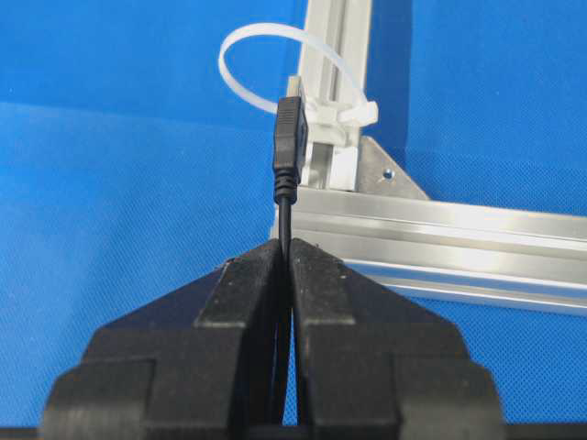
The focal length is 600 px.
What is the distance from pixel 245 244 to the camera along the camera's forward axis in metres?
0.252

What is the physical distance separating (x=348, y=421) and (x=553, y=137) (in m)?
0.248

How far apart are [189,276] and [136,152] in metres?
0.068

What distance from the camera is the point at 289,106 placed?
0.169 meters

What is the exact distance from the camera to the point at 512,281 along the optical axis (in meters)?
0.218

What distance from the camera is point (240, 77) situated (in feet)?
0.959

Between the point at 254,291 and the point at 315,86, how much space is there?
16.6cm

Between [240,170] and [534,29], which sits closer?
[240,170]

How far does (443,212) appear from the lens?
0.228m

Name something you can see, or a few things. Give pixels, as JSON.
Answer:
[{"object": "wire", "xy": [289, 147]}]

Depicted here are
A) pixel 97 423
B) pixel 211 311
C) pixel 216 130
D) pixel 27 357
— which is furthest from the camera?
pixel 216 130

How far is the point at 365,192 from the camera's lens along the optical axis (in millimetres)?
235

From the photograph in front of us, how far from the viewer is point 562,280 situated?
21.6 cm

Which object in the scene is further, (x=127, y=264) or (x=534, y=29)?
(x=534, y=29)

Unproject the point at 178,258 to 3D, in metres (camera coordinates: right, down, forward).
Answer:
(-0.047, 0.012, 0.249)

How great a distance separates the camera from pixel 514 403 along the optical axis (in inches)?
8.60

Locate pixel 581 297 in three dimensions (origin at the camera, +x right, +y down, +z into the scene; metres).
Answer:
(0.109, 0.026, 0.222)

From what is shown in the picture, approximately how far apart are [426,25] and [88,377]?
28.3cm
